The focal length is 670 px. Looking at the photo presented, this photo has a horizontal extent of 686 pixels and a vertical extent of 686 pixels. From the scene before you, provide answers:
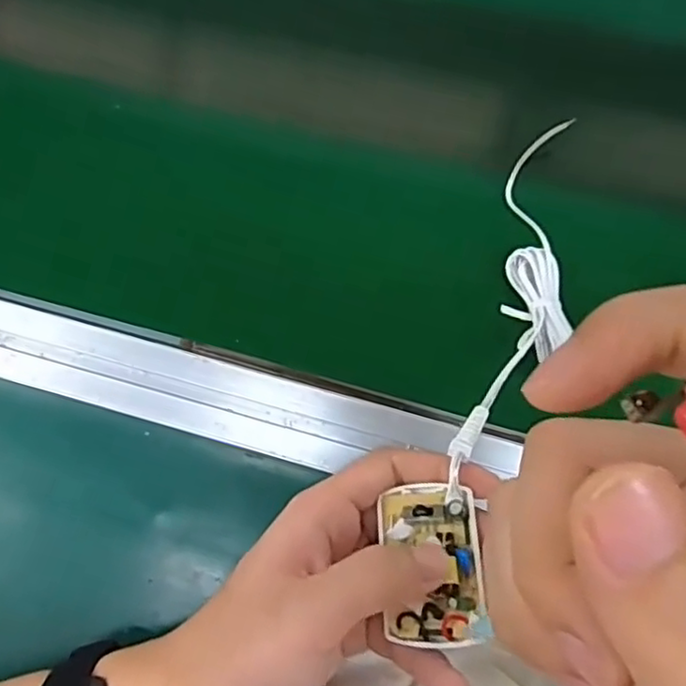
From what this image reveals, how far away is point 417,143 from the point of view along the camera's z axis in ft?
1.716

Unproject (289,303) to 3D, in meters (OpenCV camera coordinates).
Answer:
(-0.045, -0.031, 0.513)

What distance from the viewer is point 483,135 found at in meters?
0.529

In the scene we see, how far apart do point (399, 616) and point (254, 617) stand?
6.0 cm

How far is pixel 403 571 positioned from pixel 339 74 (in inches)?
15.00

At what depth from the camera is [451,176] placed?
532 millimetres

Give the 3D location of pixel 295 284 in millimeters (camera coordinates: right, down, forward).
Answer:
(-40, -45, 512)

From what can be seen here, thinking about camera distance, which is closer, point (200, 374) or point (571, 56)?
point (200, 374)

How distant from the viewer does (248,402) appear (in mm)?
346

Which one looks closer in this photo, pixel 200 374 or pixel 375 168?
pixel 200 374

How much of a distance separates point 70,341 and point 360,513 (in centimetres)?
18.1

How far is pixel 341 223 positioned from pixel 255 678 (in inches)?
14.07

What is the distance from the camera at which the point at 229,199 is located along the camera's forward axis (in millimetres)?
474

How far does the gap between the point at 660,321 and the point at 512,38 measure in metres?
0.450

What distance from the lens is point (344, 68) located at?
1.628ft

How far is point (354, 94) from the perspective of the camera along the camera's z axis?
503mm

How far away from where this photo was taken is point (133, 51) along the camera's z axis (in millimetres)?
444

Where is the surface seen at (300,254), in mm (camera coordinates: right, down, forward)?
(-36, -68, 509)

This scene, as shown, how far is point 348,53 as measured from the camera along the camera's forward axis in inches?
19.45

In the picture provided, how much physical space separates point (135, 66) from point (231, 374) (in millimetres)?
248
